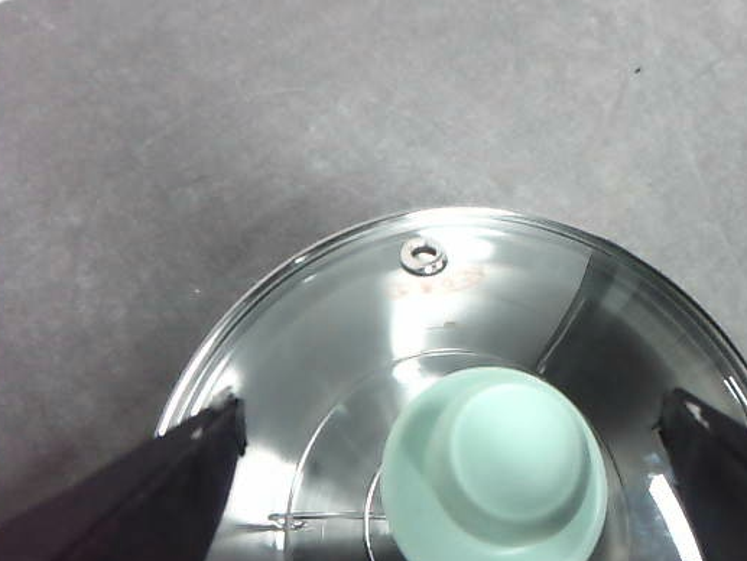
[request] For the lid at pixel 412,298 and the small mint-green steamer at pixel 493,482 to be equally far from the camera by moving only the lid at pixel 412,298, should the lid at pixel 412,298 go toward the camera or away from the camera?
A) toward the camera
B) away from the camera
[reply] A
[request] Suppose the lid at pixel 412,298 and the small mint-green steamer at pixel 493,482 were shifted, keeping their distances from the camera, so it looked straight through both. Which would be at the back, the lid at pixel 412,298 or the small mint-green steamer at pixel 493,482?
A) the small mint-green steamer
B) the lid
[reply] B
